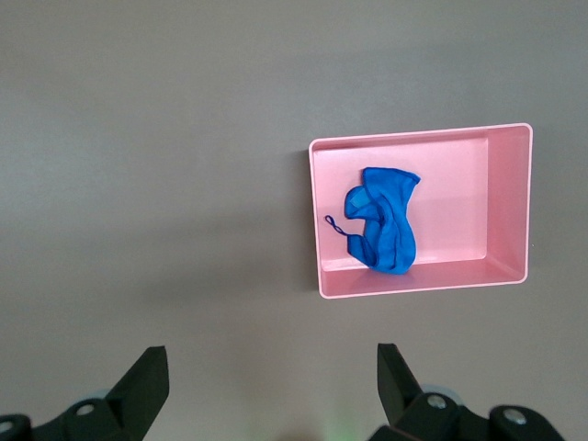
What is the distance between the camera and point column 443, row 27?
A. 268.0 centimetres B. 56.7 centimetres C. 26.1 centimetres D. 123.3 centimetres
B. 56.7 centimetres

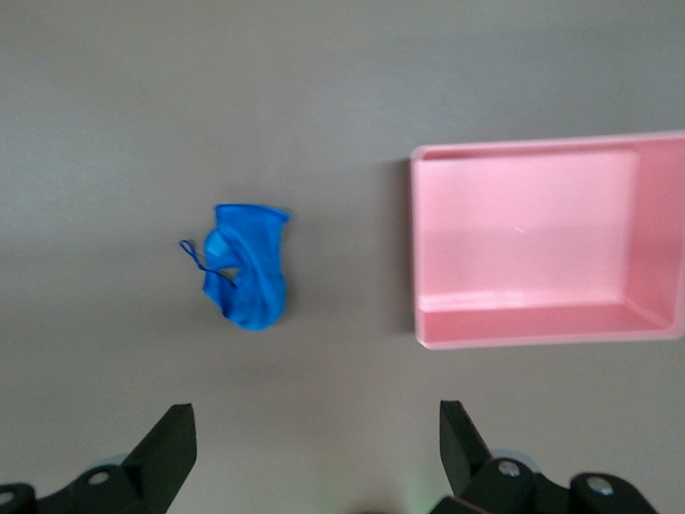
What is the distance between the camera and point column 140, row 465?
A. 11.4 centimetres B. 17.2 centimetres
A. 11.4 centimetres

